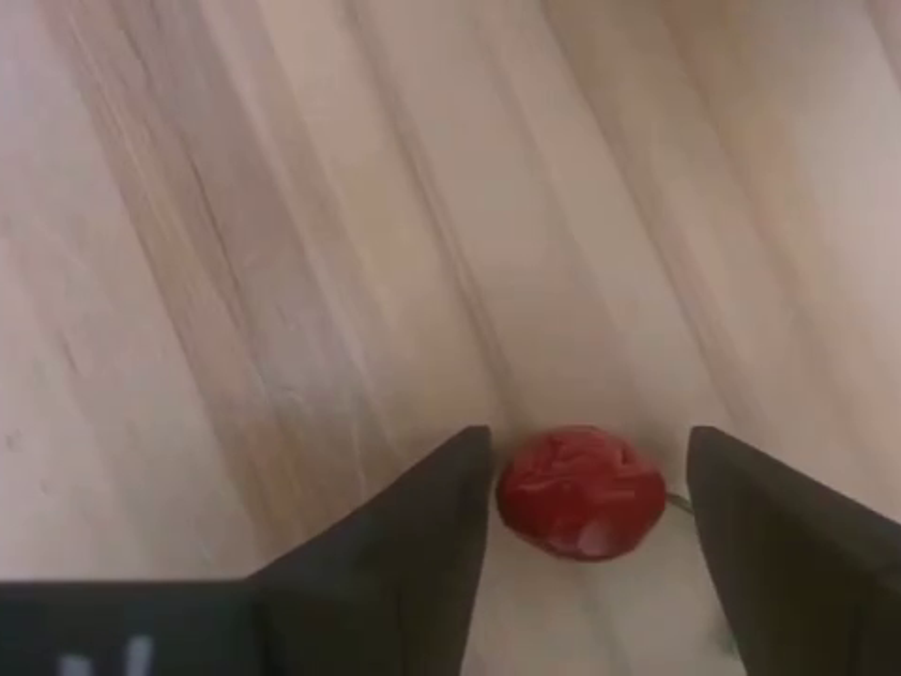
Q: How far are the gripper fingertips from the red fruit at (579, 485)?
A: 1.7 cm
